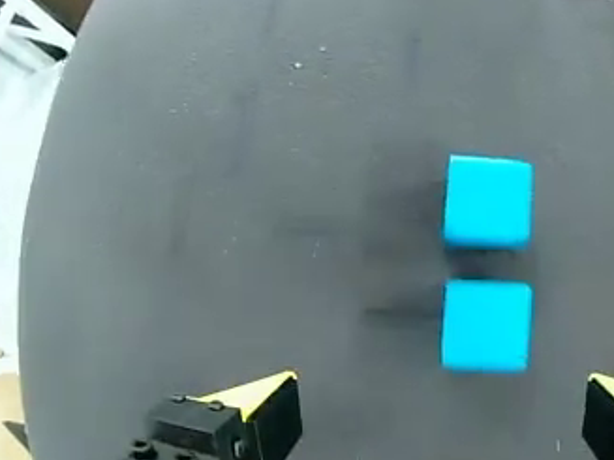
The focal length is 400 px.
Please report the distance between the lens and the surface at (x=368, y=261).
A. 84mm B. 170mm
B
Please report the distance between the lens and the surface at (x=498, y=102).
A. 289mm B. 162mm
B
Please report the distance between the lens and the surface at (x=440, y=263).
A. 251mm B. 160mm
B
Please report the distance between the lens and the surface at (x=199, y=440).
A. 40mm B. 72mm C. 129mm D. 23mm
B
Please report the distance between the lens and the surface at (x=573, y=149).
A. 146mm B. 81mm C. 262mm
A
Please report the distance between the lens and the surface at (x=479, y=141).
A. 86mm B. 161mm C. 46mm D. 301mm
B
